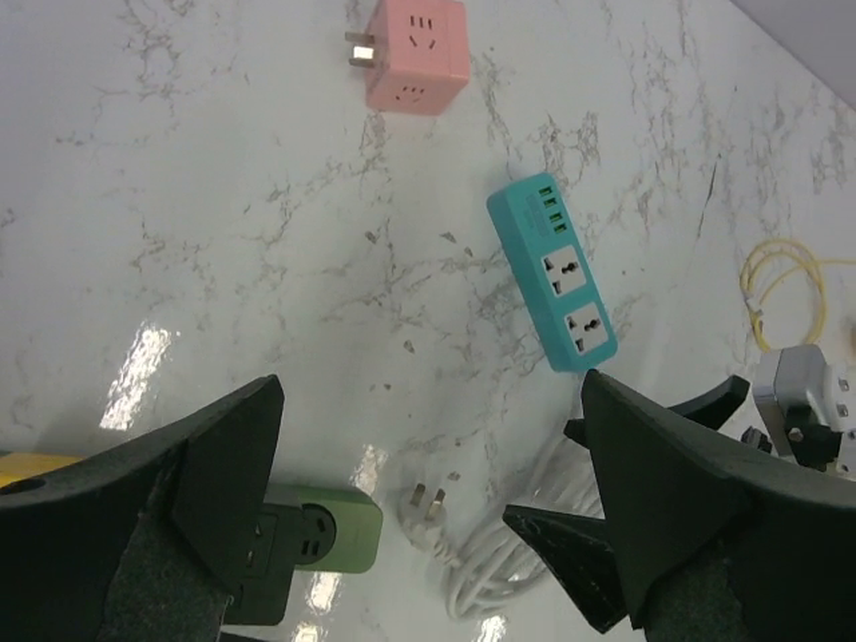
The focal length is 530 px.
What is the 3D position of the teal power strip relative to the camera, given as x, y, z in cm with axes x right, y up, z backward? (7.3, 8.1, -40.4)
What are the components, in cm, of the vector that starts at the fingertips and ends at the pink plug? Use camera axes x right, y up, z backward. (-1.4, 19.8, -19.5)
